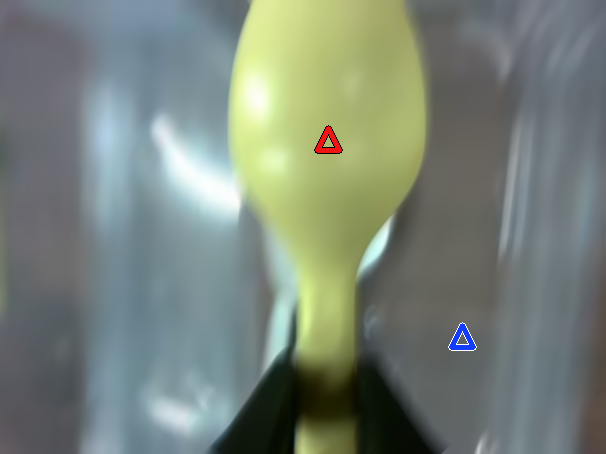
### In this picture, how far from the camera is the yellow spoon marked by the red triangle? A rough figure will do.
3 inches.

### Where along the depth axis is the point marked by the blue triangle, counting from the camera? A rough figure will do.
8 inches.

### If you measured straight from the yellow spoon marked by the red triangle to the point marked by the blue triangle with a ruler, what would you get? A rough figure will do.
6 inches.

